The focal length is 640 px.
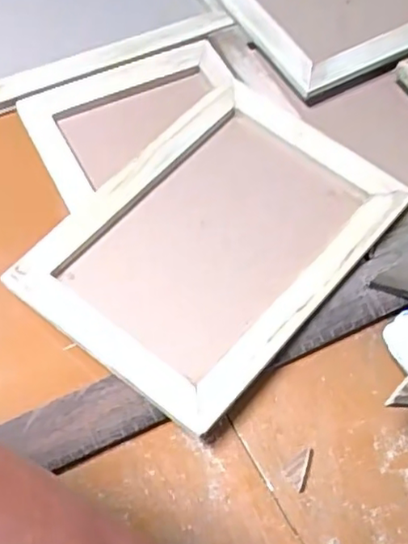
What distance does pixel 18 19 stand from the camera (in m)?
0.800

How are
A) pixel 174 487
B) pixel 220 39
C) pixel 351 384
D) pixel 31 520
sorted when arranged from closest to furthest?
1. pixel 31 520
2. pixel 174 487
3. pixel 351 384
4. pixel 220 39

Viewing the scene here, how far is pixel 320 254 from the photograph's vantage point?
1.780ft

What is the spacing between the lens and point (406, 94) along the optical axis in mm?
690

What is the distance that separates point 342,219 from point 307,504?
0.806 ft

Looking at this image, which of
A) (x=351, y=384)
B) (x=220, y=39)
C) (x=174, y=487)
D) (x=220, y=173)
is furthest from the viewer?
(x=220, y=39)

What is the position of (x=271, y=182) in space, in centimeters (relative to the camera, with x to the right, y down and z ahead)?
(6.0, -7.8, 59.2)

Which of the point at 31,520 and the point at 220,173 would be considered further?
the point at 220,173

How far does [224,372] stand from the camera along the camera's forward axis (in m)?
0.473

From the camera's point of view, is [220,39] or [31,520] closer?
[31,520]

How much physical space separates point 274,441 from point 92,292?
0.615 ft

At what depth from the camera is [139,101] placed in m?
0.636

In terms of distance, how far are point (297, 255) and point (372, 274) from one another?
64 millimetres

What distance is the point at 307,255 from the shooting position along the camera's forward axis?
1.789 ft

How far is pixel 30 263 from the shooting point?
1.699ft

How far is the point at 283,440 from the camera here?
481mm

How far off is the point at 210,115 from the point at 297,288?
196 millimetres

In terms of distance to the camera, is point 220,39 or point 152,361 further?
point 220,39

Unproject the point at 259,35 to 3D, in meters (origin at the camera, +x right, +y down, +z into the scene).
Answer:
(0.054, -0.229, 0.680)

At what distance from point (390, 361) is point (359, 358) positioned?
26 mm

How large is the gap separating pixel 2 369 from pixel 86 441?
0.336 feet

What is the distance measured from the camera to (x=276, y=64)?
0.652 meters

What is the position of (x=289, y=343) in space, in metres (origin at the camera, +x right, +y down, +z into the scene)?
(0.068, 0.058, 0.508)
